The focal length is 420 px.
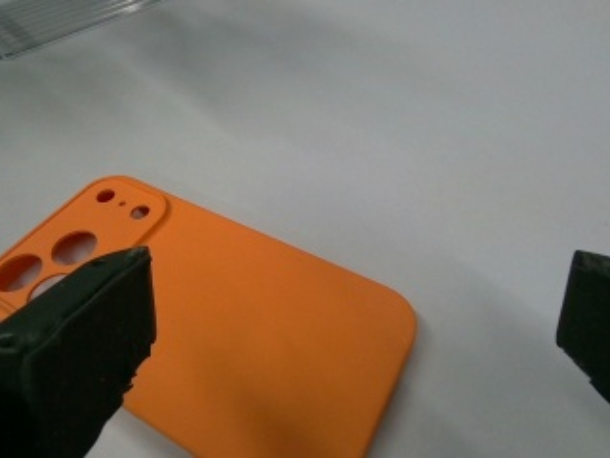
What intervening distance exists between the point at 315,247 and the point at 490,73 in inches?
6.13

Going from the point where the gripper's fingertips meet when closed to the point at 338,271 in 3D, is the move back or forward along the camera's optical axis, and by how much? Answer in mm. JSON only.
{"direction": "forward", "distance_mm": 33}

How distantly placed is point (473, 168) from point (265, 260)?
0.349 feet

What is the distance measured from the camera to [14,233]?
18.6cm

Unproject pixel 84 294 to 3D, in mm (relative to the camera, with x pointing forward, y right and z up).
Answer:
(68, -36, -11)

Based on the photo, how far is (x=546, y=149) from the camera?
0.629 feet

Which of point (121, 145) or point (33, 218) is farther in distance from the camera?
point (121, 145)

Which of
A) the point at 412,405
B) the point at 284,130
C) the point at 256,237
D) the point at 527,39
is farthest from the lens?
the point at 527,39

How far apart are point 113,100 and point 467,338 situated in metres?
0.23

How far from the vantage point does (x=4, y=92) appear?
0.858ft

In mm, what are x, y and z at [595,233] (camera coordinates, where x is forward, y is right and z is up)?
(160, 115, -2)

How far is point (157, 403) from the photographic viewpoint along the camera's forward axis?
120 mm

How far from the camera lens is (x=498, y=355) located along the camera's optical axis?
0.13 meters

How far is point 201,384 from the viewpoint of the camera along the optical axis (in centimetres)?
12.3

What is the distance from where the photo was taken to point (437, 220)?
171 millimetres

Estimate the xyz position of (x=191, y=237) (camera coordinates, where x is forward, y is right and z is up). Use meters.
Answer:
(0.159, -0.043, -0.003)

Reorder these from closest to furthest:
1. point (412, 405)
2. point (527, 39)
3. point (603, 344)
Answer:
point (603, 344) → point (412, 405) → point (527, 39)

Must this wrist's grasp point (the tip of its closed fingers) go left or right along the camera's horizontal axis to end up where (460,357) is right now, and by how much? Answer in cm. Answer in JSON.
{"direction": "right", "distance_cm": 4.0}

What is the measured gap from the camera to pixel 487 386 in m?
0.13

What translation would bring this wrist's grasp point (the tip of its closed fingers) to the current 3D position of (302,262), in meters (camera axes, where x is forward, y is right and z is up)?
(0.037, -0.012, -0.003)

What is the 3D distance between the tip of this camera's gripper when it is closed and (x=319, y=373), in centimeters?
3.6

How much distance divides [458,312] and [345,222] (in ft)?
0.19

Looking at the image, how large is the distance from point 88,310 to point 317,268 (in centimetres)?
8.9

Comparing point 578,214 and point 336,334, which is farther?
point 578,214

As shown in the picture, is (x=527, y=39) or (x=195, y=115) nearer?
(x=195, y=115)

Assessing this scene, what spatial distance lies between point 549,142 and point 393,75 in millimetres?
93

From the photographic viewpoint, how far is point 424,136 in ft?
0.67
